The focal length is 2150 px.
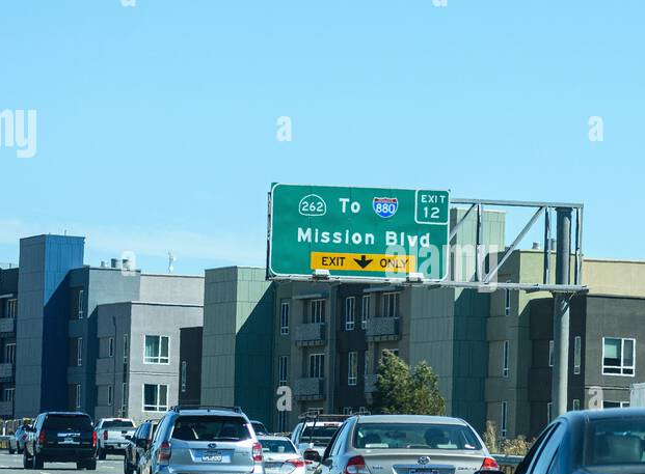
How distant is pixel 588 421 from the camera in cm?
1227

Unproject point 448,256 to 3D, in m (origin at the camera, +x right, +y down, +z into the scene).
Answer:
(2.99, 0.47, 51.08)

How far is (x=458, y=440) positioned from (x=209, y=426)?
31.8 feet

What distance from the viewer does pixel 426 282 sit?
50.7 meters

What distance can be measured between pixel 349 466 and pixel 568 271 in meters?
28.2

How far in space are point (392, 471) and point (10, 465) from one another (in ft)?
183

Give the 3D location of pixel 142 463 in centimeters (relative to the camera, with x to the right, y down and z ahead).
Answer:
(-289, 364, 3467)

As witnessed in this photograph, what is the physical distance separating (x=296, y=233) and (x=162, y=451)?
1854 centimetres

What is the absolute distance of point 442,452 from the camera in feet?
75.4

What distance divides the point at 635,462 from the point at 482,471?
216cm

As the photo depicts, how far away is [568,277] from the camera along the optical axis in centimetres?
4998

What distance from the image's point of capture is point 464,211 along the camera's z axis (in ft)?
170

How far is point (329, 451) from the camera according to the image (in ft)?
81.6

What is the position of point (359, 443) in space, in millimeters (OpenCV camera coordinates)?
(406, 2256, 23417)

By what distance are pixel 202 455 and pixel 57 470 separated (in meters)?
39.0

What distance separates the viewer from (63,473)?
66.1 metres

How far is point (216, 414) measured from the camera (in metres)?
32.4

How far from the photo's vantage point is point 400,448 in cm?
2306
